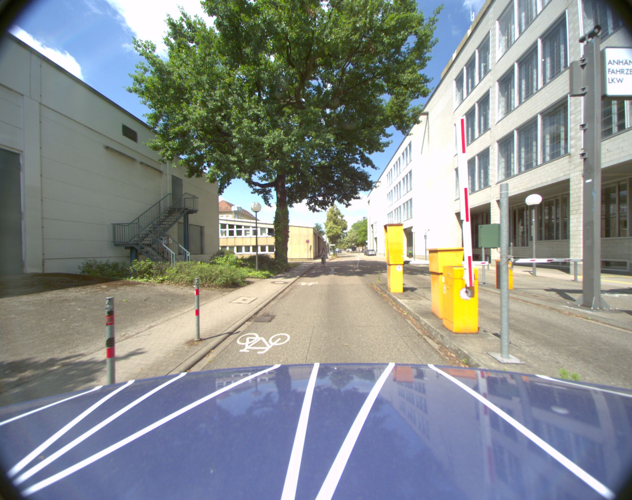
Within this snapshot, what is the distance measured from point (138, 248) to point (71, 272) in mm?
2365

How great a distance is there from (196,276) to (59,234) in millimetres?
6109

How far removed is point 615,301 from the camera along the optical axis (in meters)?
6.02

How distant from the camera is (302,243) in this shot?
3267cm

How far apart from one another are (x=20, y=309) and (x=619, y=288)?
1709 centimetres

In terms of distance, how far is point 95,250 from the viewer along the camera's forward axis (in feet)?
32.8

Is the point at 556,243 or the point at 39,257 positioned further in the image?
the point at 556,243

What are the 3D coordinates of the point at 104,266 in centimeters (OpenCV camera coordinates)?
(-994, 67, 1036)

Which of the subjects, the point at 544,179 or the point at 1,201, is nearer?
the point at 1,201

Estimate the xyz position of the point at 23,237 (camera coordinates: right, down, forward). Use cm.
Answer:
(-1015, -51, 766)

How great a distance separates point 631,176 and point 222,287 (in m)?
19.2

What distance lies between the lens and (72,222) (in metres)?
9.12

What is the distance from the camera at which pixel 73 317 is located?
469 centimetres

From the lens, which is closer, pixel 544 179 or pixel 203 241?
pixel 544 179

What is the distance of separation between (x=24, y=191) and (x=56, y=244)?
2.04m

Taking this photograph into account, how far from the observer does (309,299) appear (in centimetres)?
737

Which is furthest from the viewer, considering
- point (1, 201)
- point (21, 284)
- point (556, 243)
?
point (556, 243)

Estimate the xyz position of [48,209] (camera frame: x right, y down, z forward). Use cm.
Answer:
(-1011, -163, 834)

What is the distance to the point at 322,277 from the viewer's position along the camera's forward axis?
12748mm

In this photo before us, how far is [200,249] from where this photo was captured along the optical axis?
1776 cm

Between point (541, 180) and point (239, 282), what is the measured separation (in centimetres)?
1673

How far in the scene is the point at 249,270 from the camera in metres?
12.7

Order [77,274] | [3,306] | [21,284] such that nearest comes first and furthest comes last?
[3,306], [21,284], [77,274]
